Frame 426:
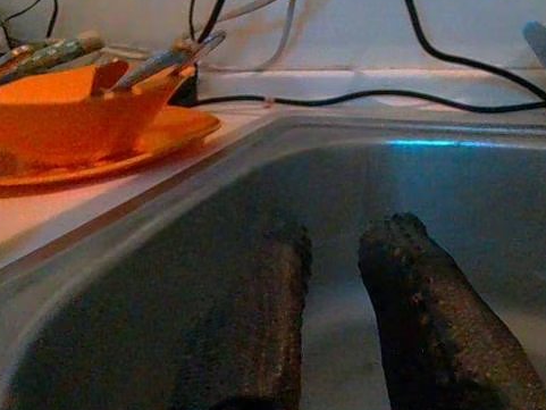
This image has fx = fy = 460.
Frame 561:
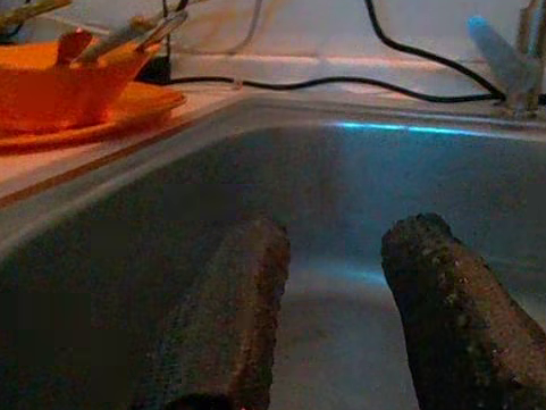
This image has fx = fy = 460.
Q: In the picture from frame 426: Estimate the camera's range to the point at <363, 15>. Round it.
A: 43 cm
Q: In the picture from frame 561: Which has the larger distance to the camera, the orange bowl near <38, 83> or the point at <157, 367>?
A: the orange bowl near <38, 83>
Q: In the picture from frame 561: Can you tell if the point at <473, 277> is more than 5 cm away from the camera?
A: yes
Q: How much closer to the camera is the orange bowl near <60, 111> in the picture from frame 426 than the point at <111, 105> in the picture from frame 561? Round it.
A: 9 cm
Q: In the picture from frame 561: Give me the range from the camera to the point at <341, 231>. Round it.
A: 42 cm
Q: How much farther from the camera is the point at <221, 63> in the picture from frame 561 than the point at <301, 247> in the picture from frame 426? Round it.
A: 44 cm
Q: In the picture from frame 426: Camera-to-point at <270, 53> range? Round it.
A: 49 cm
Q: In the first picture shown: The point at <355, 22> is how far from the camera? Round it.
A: 44 cm
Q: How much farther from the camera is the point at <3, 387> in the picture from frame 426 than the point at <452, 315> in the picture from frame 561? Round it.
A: 9 cm
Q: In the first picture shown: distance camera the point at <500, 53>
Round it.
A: 39 cm
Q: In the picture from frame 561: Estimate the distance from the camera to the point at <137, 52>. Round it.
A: 36 cm
